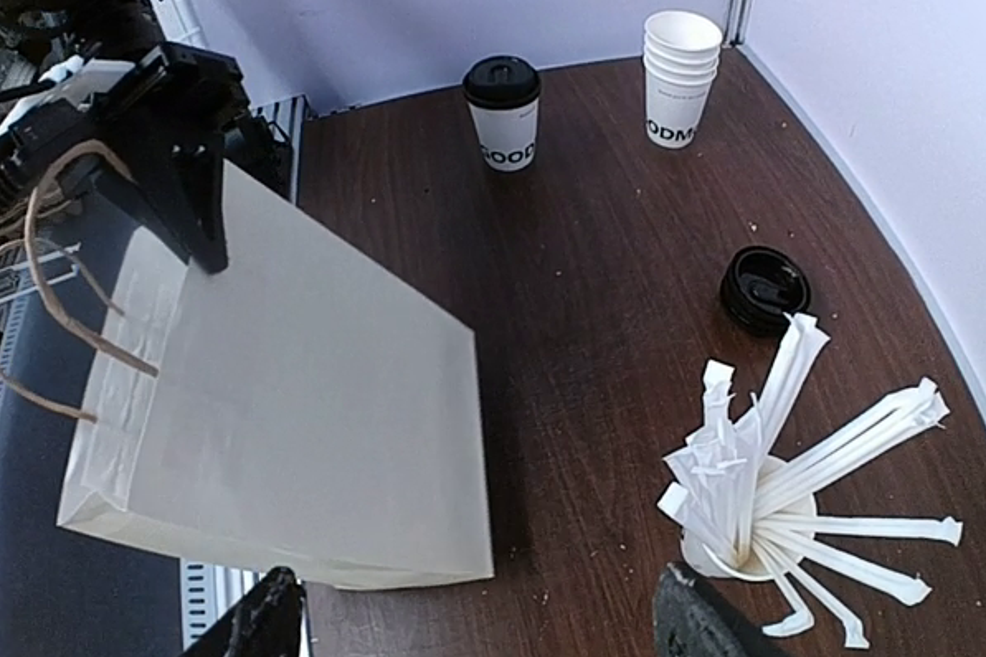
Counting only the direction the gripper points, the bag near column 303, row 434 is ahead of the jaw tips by 6.5 in.
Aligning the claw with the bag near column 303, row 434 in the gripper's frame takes 3.6 in left and 3.6 in down.
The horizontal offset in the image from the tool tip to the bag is 3.6 in left.
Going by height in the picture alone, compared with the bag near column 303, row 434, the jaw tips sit lower.
